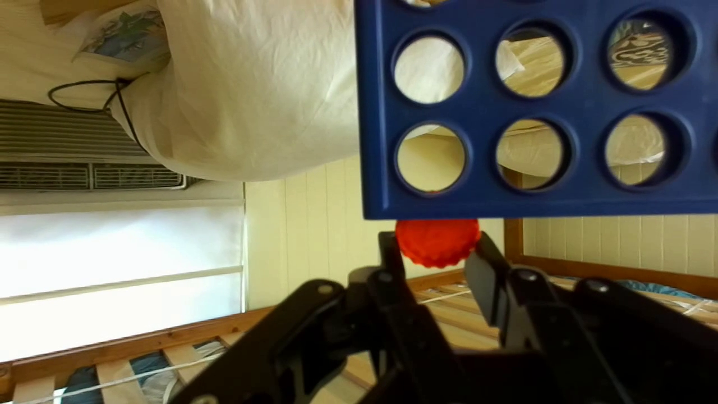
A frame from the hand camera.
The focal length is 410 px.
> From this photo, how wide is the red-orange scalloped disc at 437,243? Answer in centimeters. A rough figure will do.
I'd put it at 2 centimeters.
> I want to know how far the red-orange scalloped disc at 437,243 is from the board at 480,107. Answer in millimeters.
Best guess: 52 millimeters.
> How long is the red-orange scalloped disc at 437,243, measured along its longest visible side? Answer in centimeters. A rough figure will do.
It's 3 centimeters long.
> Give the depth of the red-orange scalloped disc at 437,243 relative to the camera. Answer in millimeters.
Estimated at 155 millimeters.
